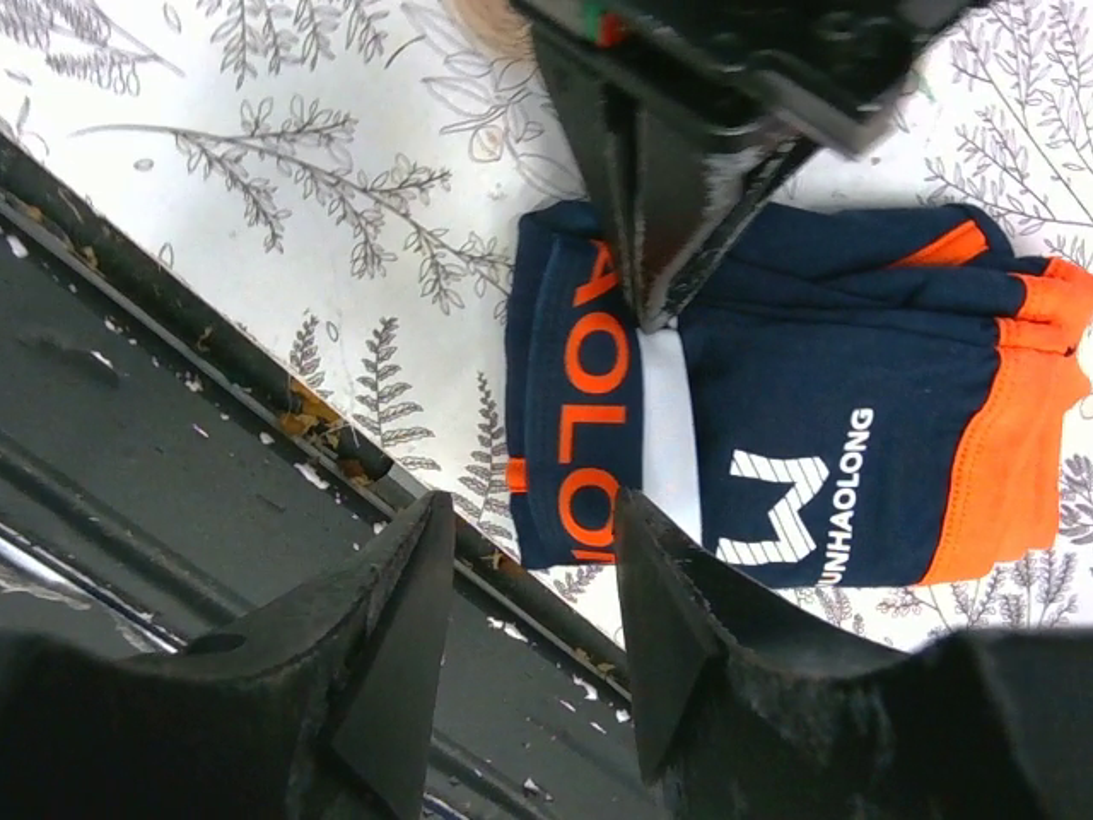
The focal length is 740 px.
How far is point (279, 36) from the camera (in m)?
0.174
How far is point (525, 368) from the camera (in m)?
0.192
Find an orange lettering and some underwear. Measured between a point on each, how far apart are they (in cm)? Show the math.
Orange lettering: pixel (591, 383), depth: about 18.6 cm
Underwear: pixel (829, 419), depth: about 19.8 cm
Difference in the image plane: about 6.6 cm
Depth difference = 19.8 - 18.6 = 1.2 cm
Straight-line distance = sqrt(difference in the image plane^2 + depth difference^2) = sqrt(6.6^2 + 1.2^2) = 6.7 cm
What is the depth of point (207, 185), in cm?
17.9
